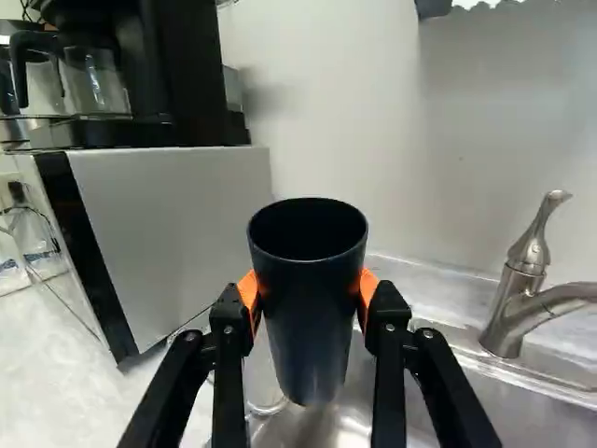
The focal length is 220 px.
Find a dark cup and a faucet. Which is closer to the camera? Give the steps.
Dark cup: pixel (308, 242), depth: about 19.1 cm
Faucet: pixel (523, 307), depth: about 29.4 cm
Comparison: 19.1 < 29.4
Answer: dark cup
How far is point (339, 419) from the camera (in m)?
0.437
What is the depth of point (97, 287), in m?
0.275
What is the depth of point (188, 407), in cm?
10.8
